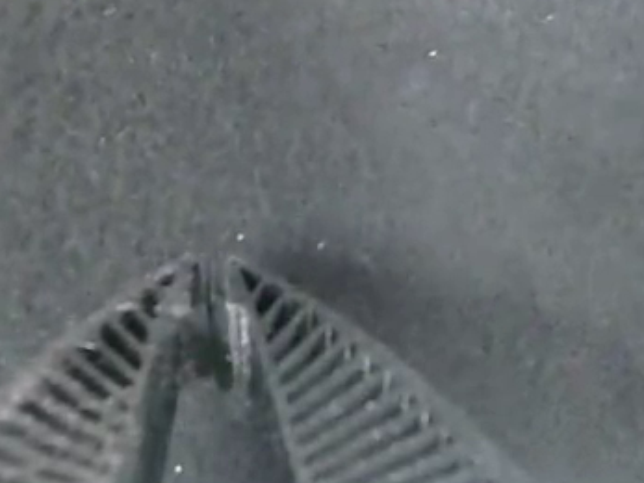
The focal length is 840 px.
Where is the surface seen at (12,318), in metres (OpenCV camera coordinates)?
(-0.053, 0.013, 0.143)

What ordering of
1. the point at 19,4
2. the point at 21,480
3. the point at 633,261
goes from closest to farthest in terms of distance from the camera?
the point at 21,480
the point at 19,4
the point at 633,261

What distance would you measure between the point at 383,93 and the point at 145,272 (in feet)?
0.182

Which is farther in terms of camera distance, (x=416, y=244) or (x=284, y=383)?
(x=416, y=244)

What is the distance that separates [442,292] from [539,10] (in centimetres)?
6.0

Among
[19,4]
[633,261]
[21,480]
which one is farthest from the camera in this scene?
[633,261]

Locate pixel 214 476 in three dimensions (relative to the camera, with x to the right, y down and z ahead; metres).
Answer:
(-0.019, 0.040, 0.149)

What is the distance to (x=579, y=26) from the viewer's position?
0.555 ft

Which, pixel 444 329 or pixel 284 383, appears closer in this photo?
pixel 284 383

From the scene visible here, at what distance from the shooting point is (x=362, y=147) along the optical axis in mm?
158

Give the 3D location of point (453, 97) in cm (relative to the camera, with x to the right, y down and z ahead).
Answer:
(2.5, -2.8, 16.3)

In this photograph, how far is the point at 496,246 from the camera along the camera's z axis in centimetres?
16.3

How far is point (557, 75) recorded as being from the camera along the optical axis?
168 millimetres

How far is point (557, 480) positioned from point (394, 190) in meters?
0.062

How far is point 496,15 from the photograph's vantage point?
0.165 metres

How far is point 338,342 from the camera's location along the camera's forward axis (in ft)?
0.366

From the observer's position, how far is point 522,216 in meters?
0.165

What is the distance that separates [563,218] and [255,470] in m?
0.075

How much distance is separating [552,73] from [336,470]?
10.4cm

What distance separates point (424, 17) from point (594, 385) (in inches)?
3.05

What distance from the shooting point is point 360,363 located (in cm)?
10.8

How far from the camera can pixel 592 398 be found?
6.54 inches

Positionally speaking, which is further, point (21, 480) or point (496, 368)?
point (496, 368)
